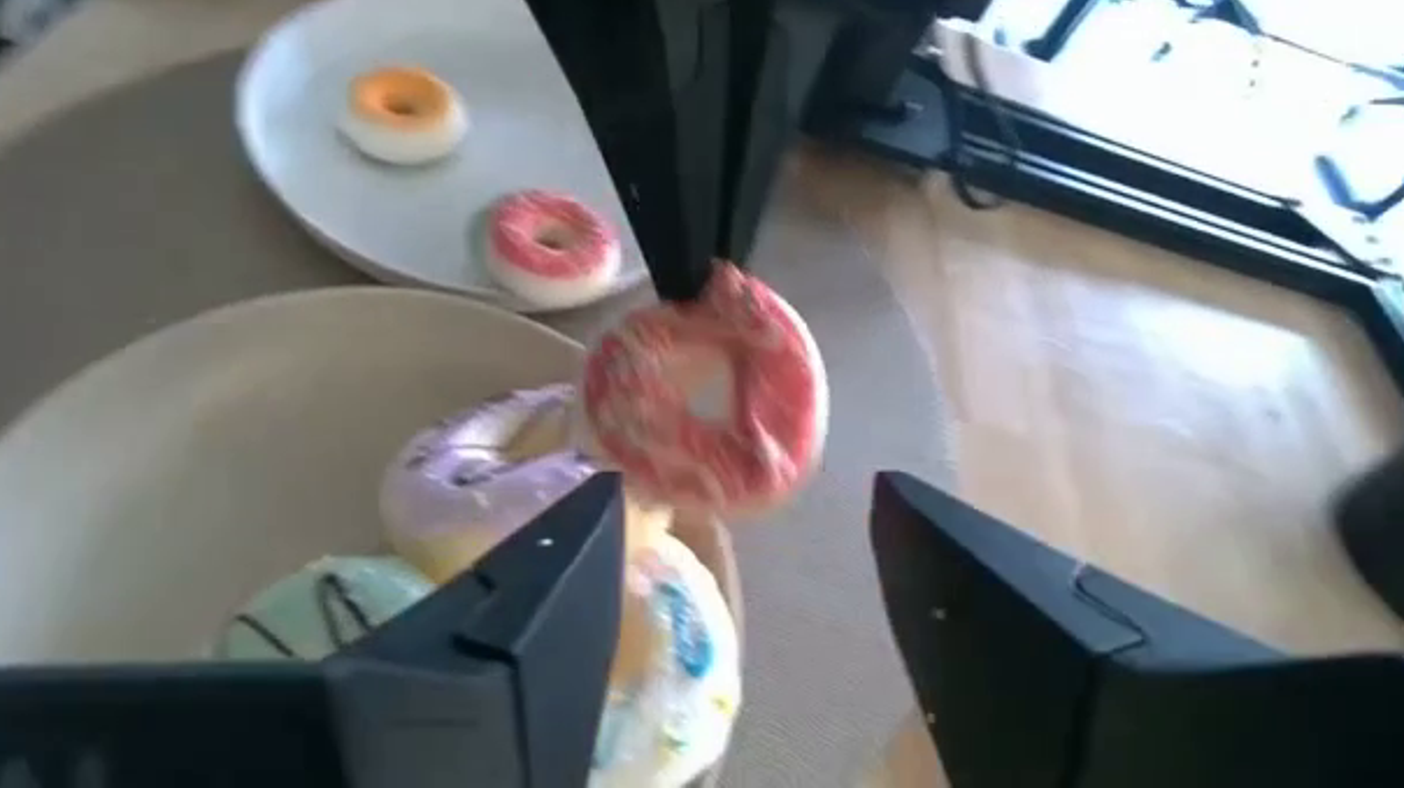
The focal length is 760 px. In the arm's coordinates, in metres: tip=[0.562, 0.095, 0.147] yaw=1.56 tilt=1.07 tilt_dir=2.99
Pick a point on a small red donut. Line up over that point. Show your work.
Small red donut: pixel (719, 461)
Spot straight below the gripper: (636, 696)
Offset right in the picture ≈ 0.001 m
Offset up in the picture ≈ 0.020 m
Picture right, in the arm's axes = (cos(yaw), sin(yaw)) = (cos(1.56), sin(1.56)) = (0.011, 1.000)
Picture up, in the arm's axes = (-sin(yaw), cos(yaw)) = (-1.000, 0.011)
Move = offset right × picture right + offset up × picture up = 0.001 × (0.011, 1.000) + 0.020 × (-1.000, 0.011) = (-0.020, 0.001) m
Target = tip + move = (0.562, 0.095) + (-0.020, 0.001) = (0.542, 0.096) m
Length of the move = √((-0.020)² + 0.001²) = 0.02002 m
Lined up before moving (within 0.02 m)? 0.02002 ≥ 0.02, so no
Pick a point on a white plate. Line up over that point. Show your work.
White plate: pixel (394, 217)
Spot straight below the gripper: (636, 696)
Offset right in the picture ≈ -0.100 m
Offset up in the picture ≈ 0.182 m
Picture right, in the arm's axes = (cos(yaw), sin(yaw)) = (cos(1.56), sin(1.56)) = (0.011, 1.000)
Picture up, in the arm's axes = (-sin(yaw), cos(yaw)) = (-1.000, 0.011)
Move = offset right × picture right + offset up × picture up = -0.100 × (0.011, 1.000) + 0.182 × (-1.000, 0.011) = (-0.183, -0.098) m
Target = tip + move = (0.562, 0.095) + (-0.183, -0.098) = (0.379, -0.003) m
Length of the move = √((-0.183)² + (-0.098)²) = 0.208 m
Lined up before moving (within 0.02 m)? 0.208 ≥ 0.02, so no
